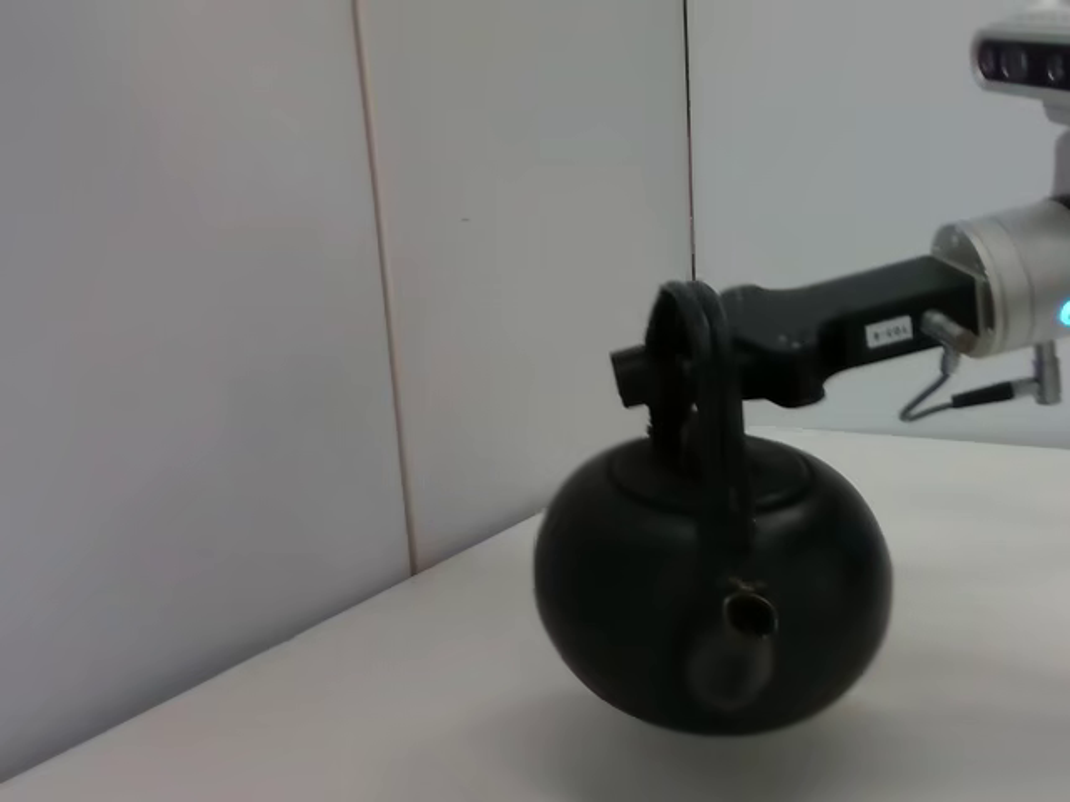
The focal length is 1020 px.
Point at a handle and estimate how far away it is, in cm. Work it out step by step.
Pixel: (726, 500)
Edges: (681, 283), (709, 544)
Span in pixels = √((709 − 681)² + (544 − 283)²) = 262 px
Real span ≈ 8.9 cm
Distance from the camera = focal length × real span / span in pixels = 1020 × 8.9 / 262 = 34.6 cm
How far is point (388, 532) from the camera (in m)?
0.613
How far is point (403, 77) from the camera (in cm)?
60.1
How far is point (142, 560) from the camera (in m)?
0.484
